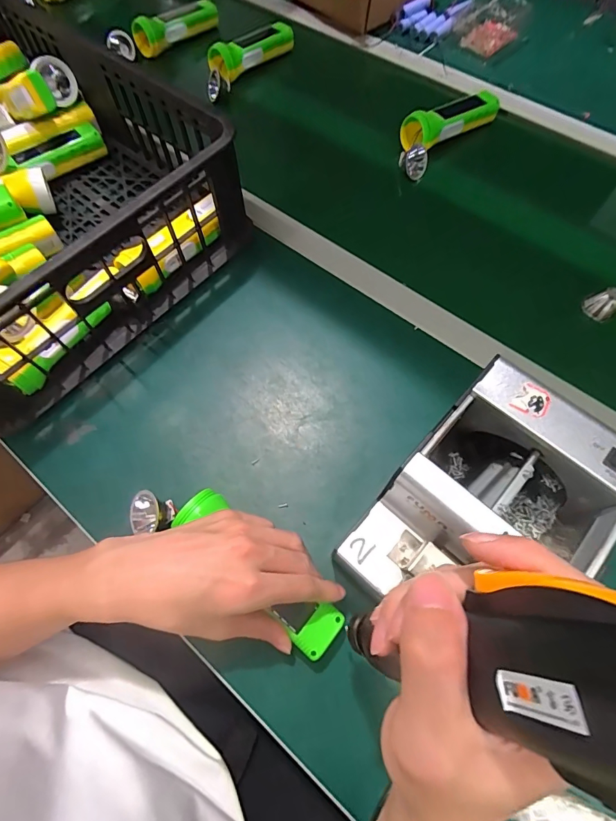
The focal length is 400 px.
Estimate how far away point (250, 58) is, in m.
0.671
